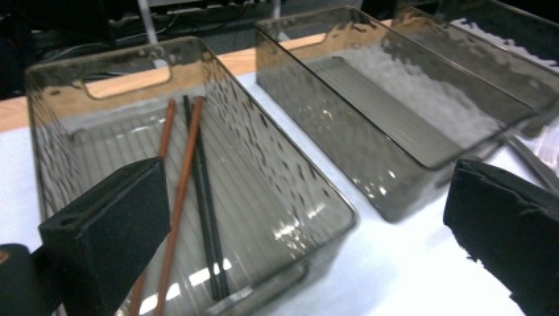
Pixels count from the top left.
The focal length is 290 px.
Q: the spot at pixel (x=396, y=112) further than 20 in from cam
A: No.
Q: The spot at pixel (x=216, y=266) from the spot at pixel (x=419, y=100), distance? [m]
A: Roughly 0.302 m in a straight line.
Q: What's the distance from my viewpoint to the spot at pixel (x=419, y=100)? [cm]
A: About 35.3 cm from the camera.
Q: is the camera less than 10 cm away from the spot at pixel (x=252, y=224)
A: No.
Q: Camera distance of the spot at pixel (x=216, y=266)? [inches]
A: Estimated at 8.5 in.
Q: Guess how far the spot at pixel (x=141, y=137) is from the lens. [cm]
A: 30.0 cm, roughly.
